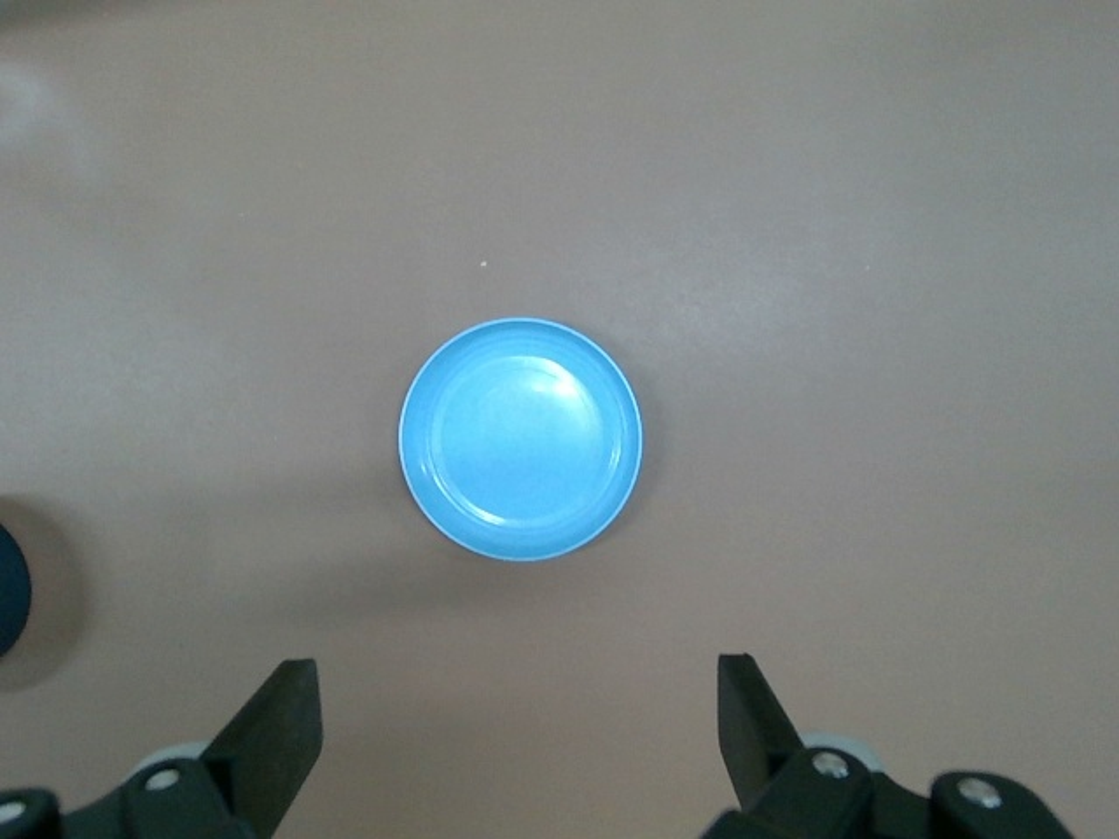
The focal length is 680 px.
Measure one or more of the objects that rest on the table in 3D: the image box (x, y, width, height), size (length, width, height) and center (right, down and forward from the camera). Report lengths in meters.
1. blue plate: [399, 318, 243, 243]; [0.194, 0.191, 0.020]; [-0.032, 0.016, 0.563] m

